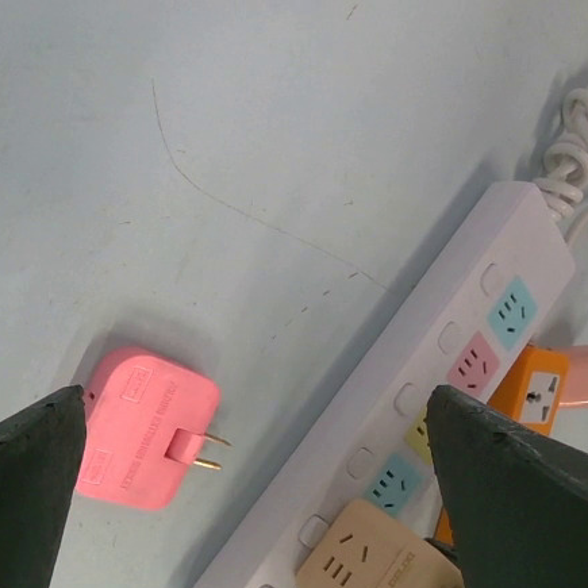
1. If this photo were flipped horizontally, which side would the long white power strip be on, right or left?
Left
2. Which way does the pink plug adapter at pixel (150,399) slide in the picture if it's pulled toward the long white power strip, right or left?
Right
3. After mirroring the image top-to-bottom, on which side of the gripper, left or right, would the pink plug adapter sit?
Left
